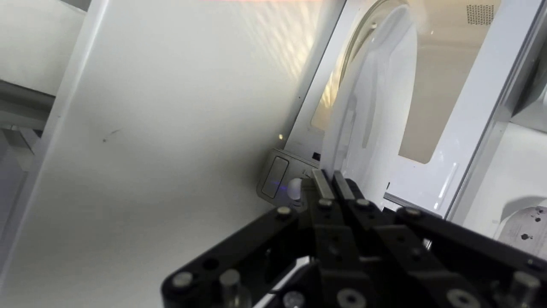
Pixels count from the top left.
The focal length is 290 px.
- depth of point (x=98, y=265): 32.0 cm
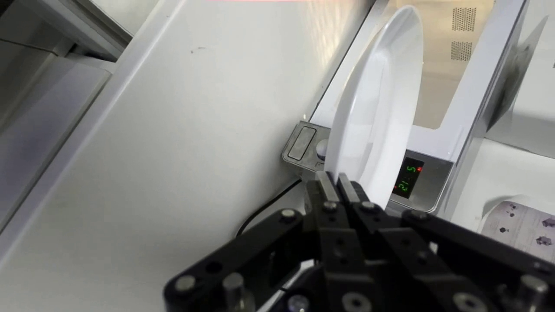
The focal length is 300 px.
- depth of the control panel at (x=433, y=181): 38.1 cm
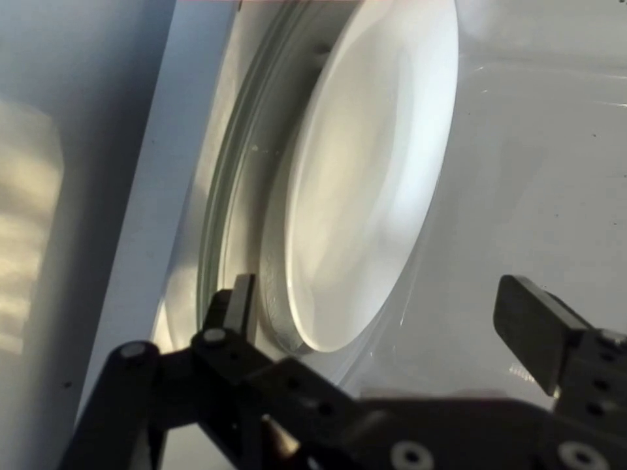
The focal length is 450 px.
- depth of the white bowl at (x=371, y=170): 25.1 cm
